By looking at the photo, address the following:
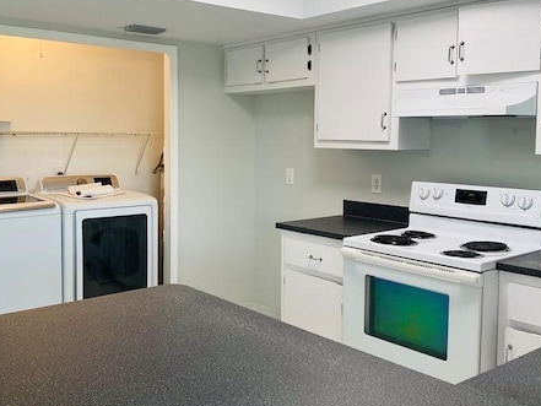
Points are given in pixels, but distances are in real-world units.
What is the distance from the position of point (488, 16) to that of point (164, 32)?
1.84 m

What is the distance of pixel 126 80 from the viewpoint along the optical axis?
4.48 metres

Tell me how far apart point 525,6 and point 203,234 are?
8.11 ft

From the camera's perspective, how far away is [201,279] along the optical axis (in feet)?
13.2

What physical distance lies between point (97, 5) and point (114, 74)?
1845 millimetres

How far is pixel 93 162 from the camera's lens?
14.2ft

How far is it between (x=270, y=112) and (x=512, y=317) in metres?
2.26

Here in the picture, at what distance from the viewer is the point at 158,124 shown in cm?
472

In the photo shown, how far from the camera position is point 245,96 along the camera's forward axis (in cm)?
412

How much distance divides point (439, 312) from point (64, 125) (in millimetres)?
2997

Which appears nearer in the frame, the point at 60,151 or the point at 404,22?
the point at 404,22

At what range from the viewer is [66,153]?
4191mm

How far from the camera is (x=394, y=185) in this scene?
337 centimetres

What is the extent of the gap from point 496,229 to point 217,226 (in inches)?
76.8

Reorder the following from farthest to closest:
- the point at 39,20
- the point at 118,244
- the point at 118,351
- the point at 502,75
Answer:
the point at 118,244, the point at 39,20, the point at 502,75, the point at 118,351

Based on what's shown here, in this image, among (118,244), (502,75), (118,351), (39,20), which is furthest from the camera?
(118,244)

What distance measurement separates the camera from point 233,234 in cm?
417

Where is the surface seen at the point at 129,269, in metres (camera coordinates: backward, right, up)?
(-3.77, -0.94, -0.44)

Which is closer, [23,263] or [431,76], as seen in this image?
[431,76]

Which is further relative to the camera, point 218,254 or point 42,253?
point 218,254

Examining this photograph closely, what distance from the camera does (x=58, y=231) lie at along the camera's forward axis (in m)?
3.39

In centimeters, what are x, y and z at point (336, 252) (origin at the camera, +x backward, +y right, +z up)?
(-302, 34, -25)

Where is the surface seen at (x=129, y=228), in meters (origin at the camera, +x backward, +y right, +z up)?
(-3.73, -0.93, -0.17)
